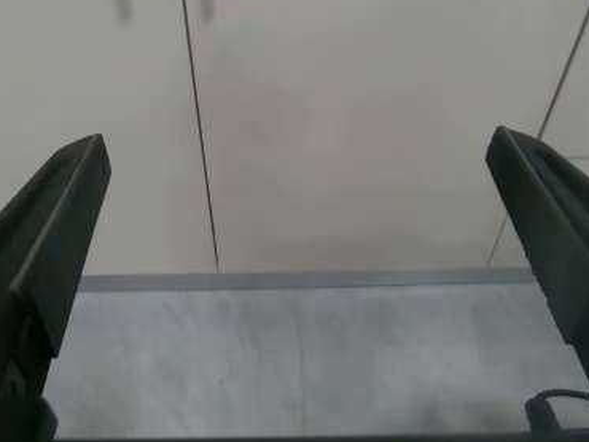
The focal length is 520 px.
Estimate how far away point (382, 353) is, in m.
0.778
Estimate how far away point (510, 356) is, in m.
0.772
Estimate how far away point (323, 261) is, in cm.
75.1
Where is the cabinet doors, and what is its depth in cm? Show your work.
Position in the image: (312, 70)
Opposite edges: (199, 75), (557, 75)
Apparent span = 557 - 199 = 358 px
Actual span ~ 38.7 cm
Depth = focal length * actual span / apparent span = 520 * 38.7 / 358 = 56.2 cm
